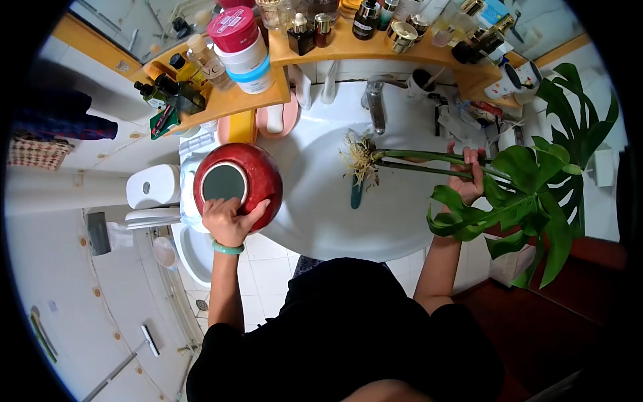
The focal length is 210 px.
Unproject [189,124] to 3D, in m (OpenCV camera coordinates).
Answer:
(-0.282, -0.162, 0.366)

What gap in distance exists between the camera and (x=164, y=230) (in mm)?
1449

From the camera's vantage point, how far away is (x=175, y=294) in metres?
1.271

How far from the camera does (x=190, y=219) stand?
19.76 inches

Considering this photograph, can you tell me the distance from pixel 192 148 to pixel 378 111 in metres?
0.549

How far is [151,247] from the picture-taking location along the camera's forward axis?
3.717 ft

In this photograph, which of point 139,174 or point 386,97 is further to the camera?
point 139,174

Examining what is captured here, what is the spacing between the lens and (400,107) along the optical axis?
21.62 inches

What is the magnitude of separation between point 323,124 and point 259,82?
252 mm

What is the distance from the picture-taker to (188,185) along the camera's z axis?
49.8cm

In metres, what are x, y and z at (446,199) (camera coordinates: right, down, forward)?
(0.221, 0.002, 0.309)

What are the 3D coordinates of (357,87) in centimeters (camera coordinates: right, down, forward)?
(11.5, -33.4, 54.8)

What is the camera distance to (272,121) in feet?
1.670

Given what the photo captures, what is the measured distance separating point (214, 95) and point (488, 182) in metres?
0.517

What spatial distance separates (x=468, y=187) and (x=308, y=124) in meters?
0.429

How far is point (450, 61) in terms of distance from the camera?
227 mm

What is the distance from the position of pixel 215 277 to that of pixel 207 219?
0.387 ft

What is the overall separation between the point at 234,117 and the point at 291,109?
15.8 cm

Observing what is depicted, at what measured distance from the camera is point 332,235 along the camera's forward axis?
23.02 inches
